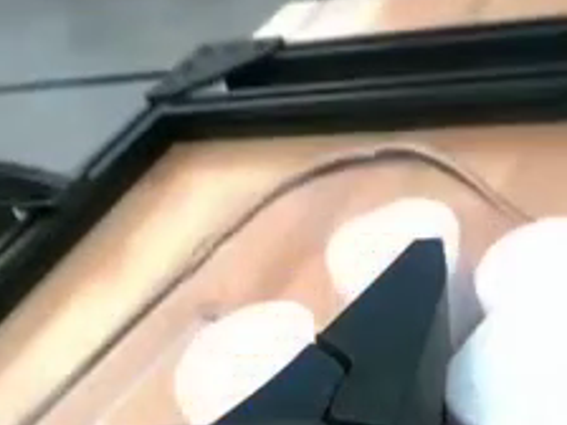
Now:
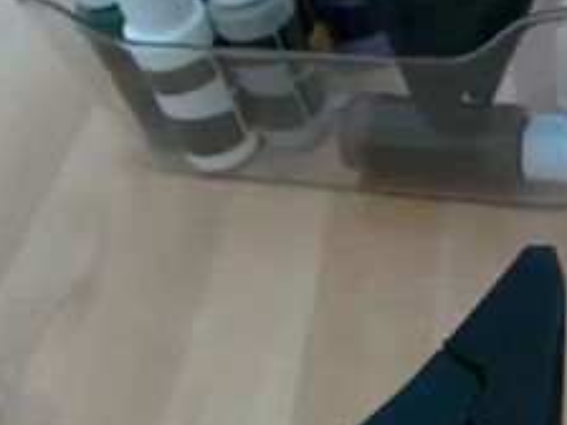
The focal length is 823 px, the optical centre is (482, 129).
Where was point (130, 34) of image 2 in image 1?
out of view
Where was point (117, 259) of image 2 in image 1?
out of view
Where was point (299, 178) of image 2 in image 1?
out of view
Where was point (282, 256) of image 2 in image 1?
out of view
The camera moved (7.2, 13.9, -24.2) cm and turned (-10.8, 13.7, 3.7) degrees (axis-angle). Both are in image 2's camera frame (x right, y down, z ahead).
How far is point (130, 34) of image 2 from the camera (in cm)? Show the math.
In image 1: out of view, so can't triangulate
Estimated depth ≈ 32.1 cm
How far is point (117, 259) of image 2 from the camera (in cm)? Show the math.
In image 1: out of view, so can't triangulate
Estimated depth ≈ 34.8 cm
